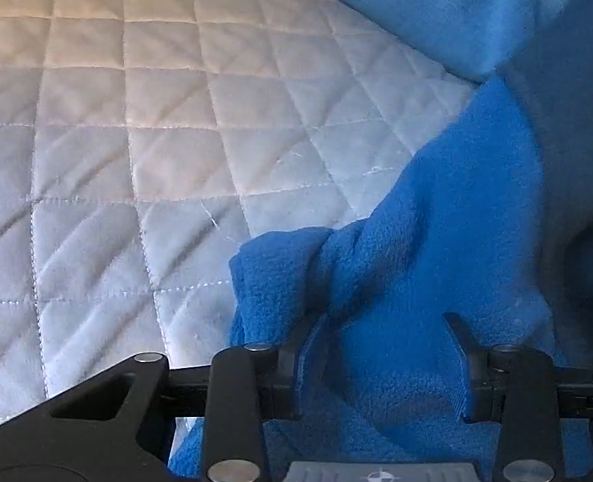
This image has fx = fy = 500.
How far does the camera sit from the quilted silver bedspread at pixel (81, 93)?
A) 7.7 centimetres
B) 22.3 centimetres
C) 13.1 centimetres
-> B
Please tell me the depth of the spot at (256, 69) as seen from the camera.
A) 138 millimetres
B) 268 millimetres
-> B
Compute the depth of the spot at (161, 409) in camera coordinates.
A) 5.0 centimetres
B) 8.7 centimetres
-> B
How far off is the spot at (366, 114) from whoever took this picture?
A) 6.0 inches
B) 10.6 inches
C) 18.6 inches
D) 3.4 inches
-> B
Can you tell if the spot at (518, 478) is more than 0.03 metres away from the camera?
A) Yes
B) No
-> A
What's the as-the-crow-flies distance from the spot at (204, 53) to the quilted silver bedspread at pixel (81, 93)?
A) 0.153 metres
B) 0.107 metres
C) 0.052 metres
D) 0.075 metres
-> D
